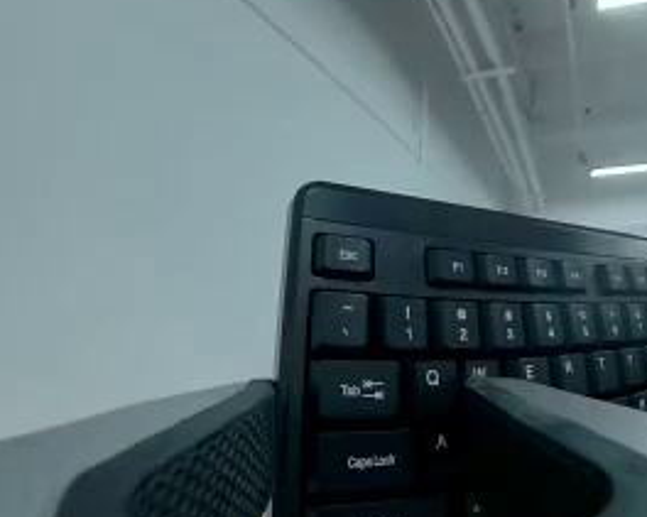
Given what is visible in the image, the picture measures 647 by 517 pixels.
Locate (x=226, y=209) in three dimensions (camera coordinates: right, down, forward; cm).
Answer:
(-30.3, -14.8, 113.9)

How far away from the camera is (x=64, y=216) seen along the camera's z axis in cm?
76.0

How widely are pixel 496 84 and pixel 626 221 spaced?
12.461 feet

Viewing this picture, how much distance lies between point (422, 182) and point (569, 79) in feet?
8.895

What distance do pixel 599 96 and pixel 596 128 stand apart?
2.097 ft

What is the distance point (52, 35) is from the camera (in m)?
0.678

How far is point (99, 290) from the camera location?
0.834m

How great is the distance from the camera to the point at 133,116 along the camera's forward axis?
0.874 metres

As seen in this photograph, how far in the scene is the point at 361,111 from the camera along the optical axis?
1.794 m

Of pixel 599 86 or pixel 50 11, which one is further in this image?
pixel 599 86

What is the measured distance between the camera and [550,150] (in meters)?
4.714

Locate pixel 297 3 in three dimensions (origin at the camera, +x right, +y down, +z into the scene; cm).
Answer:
(-13.0, -109.2, 137.3)

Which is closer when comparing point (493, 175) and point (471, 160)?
point (471, 160)

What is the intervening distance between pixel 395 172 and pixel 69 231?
1729 millimetres

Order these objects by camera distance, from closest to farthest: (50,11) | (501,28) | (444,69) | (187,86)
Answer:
(50,11) < (187,86) < (501,28) < (444,69)

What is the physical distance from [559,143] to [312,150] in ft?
15.398

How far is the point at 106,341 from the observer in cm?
84.7

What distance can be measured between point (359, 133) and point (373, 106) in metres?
0.254

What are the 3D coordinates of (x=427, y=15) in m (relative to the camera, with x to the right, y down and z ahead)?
(0.877, -2.072, 2.678)

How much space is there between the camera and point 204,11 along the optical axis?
1.012m

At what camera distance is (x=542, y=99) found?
3.789 metres

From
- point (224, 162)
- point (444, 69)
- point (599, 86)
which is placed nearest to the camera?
point (224, 162)
